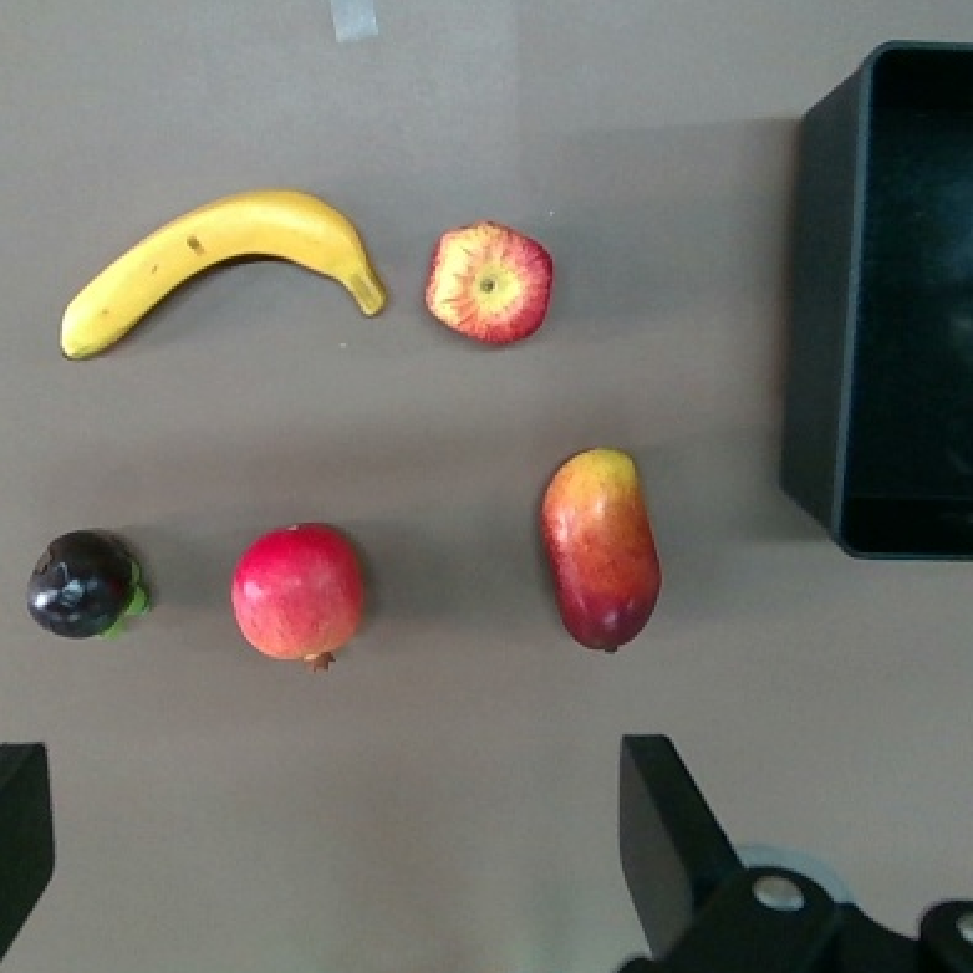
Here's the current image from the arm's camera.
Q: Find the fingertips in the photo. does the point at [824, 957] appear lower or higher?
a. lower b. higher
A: a
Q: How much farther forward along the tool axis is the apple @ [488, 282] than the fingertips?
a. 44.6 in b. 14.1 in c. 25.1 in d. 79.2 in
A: b
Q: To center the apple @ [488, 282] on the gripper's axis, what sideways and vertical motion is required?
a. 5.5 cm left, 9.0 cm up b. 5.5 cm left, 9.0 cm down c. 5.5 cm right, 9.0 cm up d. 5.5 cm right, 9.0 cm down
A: c
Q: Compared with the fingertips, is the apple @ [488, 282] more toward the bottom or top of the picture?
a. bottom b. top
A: b
